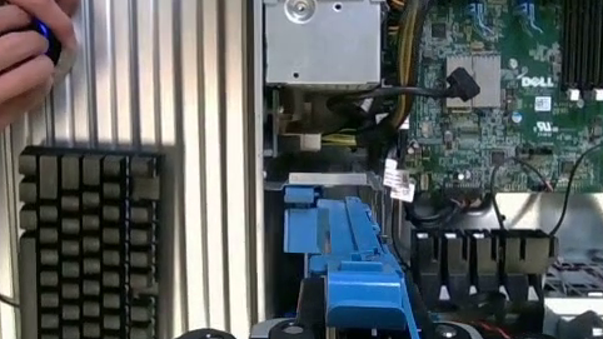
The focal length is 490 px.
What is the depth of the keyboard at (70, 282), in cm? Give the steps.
True size ~ 12.2 cm
Endpoints: (19, 282), (157, 282)
Apparent size = 157 - 19 = 138 px
Depth = focal length * true size / apparent size = 490 * 12.2 / 138 = 43.3 cm
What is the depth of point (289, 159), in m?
0.322
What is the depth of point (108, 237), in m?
0.413
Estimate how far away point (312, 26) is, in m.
0.266
